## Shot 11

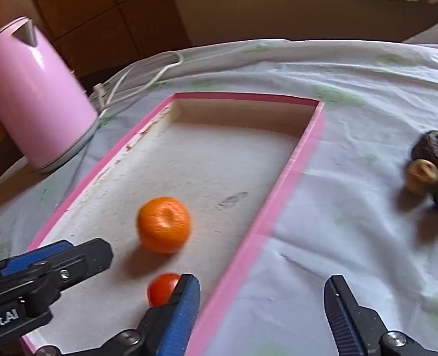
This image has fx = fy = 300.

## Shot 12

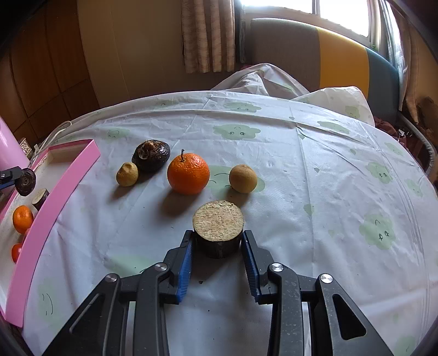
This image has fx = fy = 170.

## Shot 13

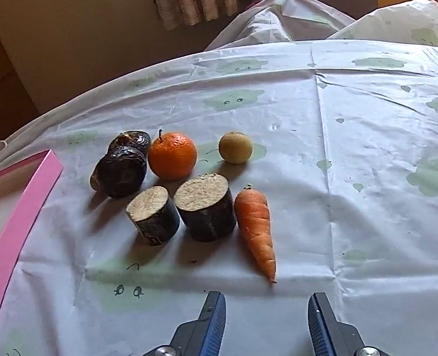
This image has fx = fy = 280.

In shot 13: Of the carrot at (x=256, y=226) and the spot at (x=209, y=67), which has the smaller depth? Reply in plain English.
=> The carrot at (x=256, y=226) is closer to the camera.
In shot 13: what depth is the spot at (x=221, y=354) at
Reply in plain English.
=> Approximately 11.7 centimeters.
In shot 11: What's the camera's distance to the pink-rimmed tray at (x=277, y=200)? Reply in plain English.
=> Maybe 19.6 centimeters.
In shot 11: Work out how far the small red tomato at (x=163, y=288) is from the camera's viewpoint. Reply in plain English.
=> Depth: 16.6 centimeters.
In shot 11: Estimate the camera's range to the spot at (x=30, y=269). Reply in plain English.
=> Looks like 10.9 centimeters.
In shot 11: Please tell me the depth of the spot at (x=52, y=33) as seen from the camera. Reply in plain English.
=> About 102.5 centimeters from the camera.
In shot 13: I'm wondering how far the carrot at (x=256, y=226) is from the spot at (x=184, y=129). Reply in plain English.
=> Straight line: 16.2 centimeters.
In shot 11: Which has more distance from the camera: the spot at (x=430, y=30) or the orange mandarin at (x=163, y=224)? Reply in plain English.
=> That would be the spot at (x=430, y=30).
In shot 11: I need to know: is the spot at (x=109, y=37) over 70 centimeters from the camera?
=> yes
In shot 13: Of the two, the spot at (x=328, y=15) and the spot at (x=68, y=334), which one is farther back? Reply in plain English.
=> The spot at (x=328, y=15).
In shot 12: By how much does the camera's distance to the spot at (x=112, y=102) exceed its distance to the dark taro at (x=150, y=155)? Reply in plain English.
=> Approximately 105.9 centimeters.
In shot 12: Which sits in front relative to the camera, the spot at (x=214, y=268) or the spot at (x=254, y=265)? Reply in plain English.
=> The spot at (x=254, y=265) sits closer.
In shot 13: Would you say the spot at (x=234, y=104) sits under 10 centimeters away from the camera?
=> no
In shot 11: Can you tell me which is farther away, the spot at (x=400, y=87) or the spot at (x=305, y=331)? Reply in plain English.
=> the spot at (x=400, y=87)
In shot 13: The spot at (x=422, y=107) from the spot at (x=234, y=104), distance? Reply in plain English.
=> I get 19.2 centimeters.
